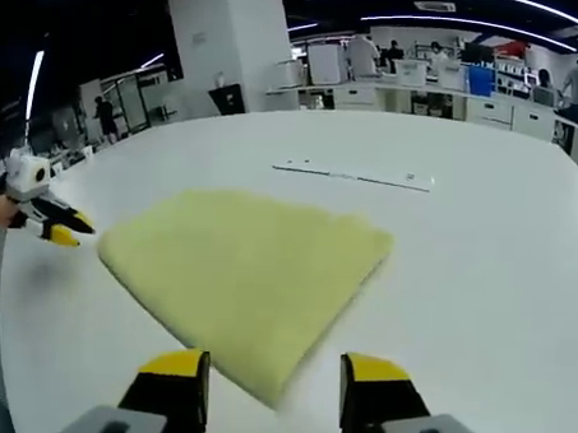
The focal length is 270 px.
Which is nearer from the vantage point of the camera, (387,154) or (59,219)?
(59,219)

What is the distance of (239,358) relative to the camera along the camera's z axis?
6.69 inches

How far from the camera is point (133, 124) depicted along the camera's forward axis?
492.7 centimetres

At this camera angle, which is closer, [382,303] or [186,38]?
[382,303]

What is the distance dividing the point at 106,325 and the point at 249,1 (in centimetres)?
320.7

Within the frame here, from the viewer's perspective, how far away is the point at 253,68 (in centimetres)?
253.1

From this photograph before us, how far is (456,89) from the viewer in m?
1.736

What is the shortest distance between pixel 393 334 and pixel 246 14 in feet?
10.237

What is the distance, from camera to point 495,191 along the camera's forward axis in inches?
13.16

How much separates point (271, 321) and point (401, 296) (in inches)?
4.34

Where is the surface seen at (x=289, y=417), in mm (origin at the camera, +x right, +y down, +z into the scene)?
(2, 122, 131)

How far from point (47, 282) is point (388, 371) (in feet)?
1.430

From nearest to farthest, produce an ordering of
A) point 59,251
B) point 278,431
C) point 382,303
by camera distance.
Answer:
point 278,431
point 382,303
point 59,251

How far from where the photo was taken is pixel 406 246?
0.260m

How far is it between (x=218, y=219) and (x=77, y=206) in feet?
1.565

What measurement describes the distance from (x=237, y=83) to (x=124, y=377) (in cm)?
285.0

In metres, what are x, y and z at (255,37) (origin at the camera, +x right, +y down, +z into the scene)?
(-0.325, -1.969, 2.447)

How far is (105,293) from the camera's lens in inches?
9.60

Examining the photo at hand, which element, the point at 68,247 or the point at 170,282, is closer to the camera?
the point at 170,282

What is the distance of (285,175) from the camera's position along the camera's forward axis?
0.466 metres

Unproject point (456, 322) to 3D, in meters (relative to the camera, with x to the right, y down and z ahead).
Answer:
(0.133, 0.082, 0.170)

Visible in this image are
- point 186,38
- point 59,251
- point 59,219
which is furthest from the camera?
point 186,38

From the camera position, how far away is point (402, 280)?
221 millimetres
